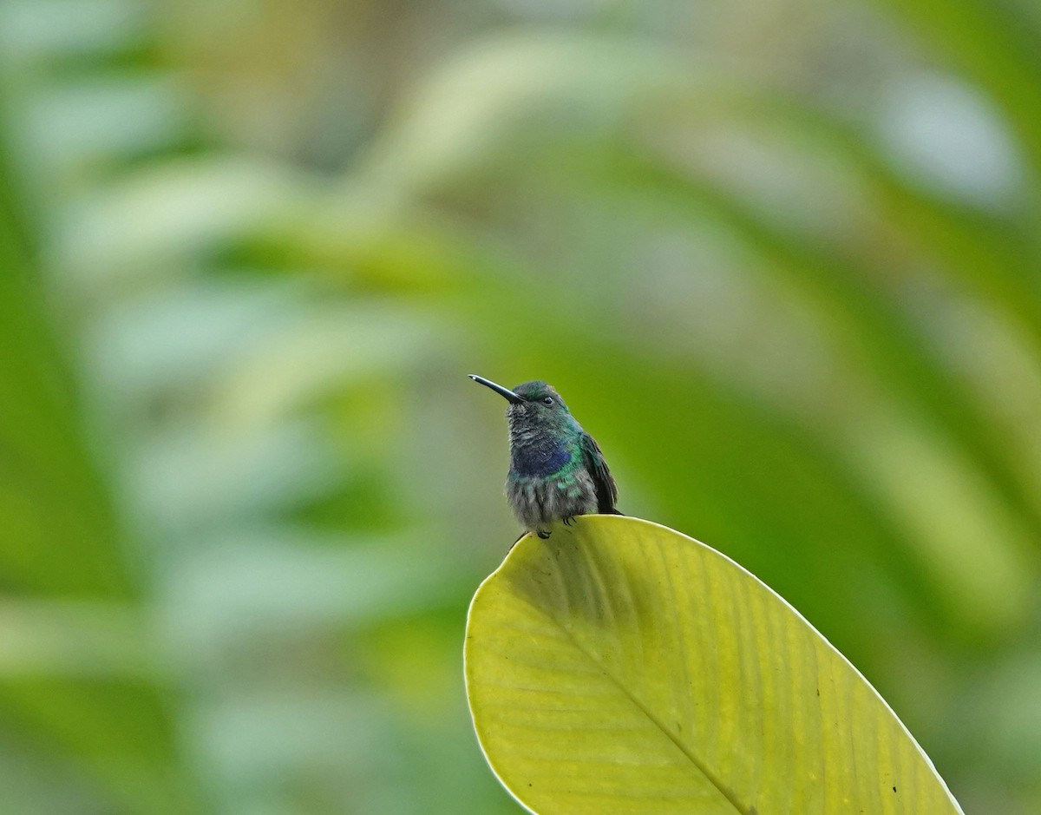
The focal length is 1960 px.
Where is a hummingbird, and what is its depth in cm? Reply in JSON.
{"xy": [551, 460], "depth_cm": 68.0}
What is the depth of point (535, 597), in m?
0.551
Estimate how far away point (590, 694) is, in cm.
55.4
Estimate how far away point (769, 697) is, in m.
0.539
